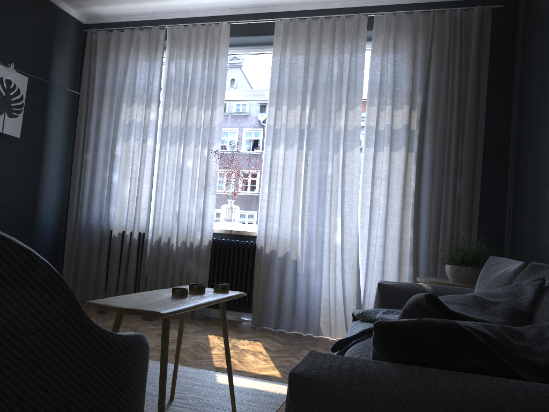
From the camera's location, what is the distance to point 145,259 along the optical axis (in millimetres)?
4545

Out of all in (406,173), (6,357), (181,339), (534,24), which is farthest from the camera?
(406,173)

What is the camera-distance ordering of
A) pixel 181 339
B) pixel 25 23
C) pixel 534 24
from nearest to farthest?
pixel 181 339 → pixel 534 24 → pixel 25 23

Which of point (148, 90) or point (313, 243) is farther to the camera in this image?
point (148, 90)

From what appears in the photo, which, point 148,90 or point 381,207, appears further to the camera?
point 148,90

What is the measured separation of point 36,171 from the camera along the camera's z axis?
4.67 m

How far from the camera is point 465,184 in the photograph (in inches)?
148

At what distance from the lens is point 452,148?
379 cm

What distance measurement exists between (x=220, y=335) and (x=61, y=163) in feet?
8.68

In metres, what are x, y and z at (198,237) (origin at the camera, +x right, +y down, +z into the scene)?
(-0.71, 0.23, 4.41)

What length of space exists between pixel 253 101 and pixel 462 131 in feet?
6.64

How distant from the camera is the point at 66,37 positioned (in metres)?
4.94

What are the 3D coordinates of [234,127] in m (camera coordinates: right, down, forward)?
(-0.41, -0.87, 4.82)

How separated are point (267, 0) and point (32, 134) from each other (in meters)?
2.59

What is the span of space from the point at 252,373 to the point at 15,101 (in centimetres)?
326

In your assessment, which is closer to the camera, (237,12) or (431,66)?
(431,66)

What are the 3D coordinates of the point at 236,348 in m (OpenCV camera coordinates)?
(-0.27, 0.95, 3.36)

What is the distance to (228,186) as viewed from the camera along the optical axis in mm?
4531

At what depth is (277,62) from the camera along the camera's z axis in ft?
14.2

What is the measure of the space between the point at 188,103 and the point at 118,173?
1013mm

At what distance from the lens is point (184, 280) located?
4.39 meters

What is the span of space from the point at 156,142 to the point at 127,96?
64 centimetres

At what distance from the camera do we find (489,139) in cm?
393
